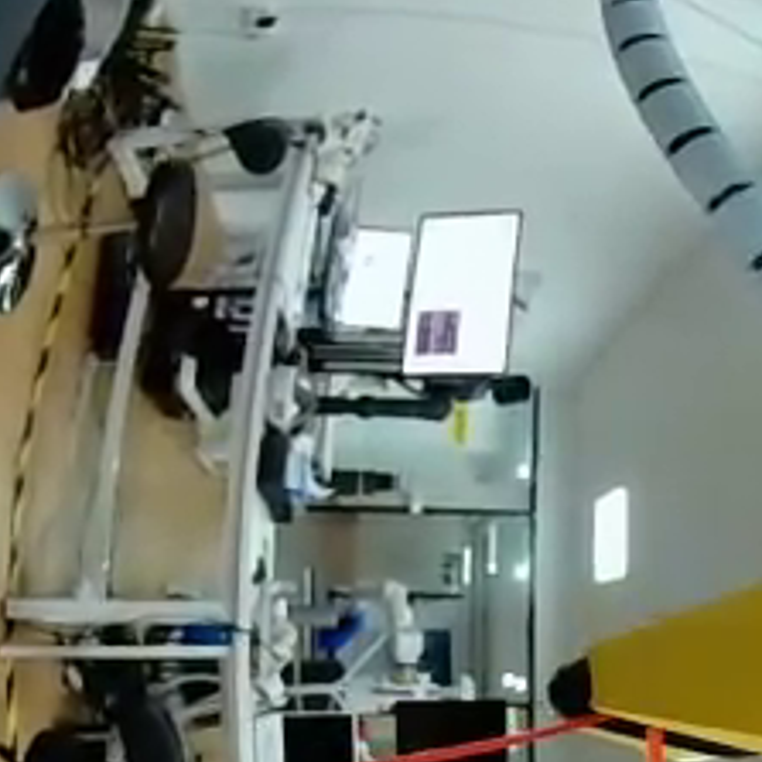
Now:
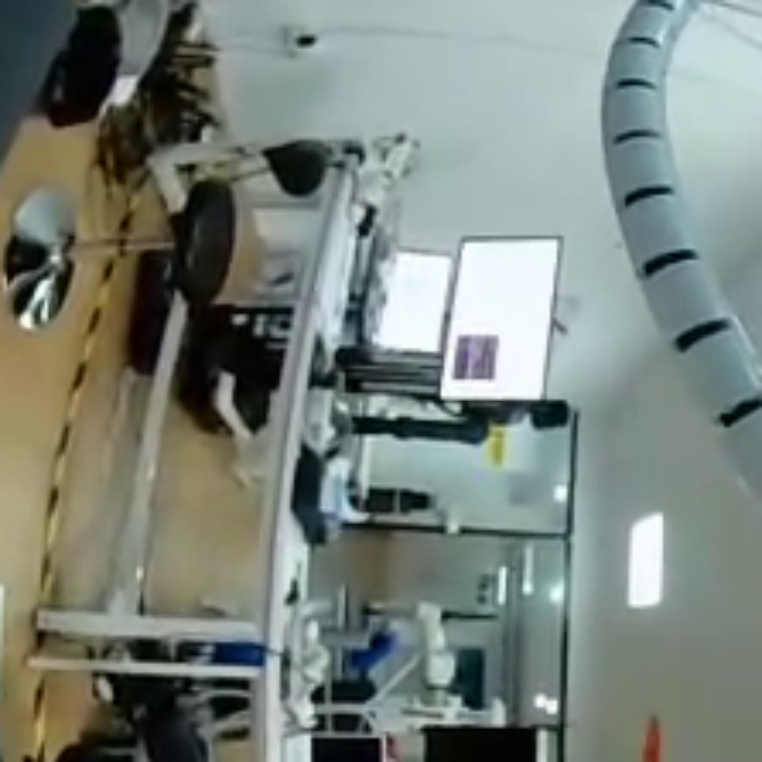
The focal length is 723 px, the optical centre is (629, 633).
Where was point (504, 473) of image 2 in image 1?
[466, 452]
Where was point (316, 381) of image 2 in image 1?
[279, 358]
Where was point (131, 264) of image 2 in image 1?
[93, 248]
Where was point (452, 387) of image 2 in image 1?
[415, 363]
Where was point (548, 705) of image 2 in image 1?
[516, 683]
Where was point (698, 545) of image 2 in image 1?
[663, 516]
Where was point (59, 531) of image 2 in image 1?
[25, 521]
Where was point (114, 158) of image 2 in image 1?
[75, 144]
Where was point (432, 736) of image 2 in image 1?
[403, 712]
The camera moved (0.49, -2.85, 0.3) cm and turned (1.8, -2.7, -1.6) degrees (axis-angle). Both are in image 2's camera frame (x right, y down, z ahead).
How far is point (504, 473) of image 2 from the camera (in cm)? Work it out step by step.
Match in image 1: (466, 452)
Lens distortion: small
With the camera's turn undone = (466, 452) rotated by (-1.8, 2.7, 1.6) degrees = (507, 474)
Parallax in x = 507 - 504 = 3 px, too small to triangulate
Depth by eye ≈ 580.0 cm
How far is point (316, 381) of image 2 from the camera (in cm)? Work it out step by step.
Match in image 1: (279, 358)
Lens distortion: too large to triangulate
Depth by eye ≈ 175.9 cm
